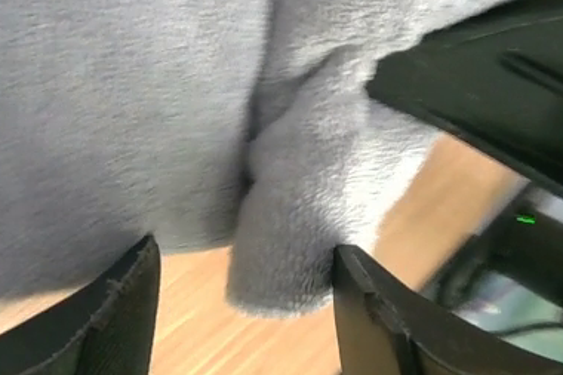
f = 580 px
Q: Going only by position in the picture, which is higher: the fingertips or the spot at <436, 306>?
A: The fingertips.
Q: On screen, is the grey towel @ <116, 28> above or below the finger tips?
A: Above.
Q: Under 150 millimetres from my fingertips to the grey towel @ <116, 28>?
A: Yep.
